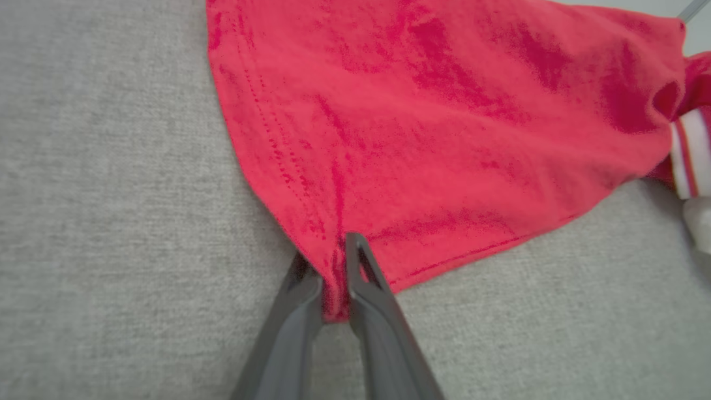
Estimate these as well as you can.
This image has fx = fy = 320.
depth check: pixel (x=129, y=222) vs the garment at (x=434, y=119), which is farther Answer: The garment at (x=434, y=119)
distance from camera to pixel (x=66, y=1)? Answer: 117 mm
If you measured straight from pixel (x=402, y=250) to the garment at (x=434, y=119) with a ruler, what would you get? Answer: 56 mm
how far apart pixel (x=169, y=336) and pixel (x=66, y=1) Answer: 139 mm
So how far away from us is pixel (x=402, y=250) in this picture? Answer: 108 mm
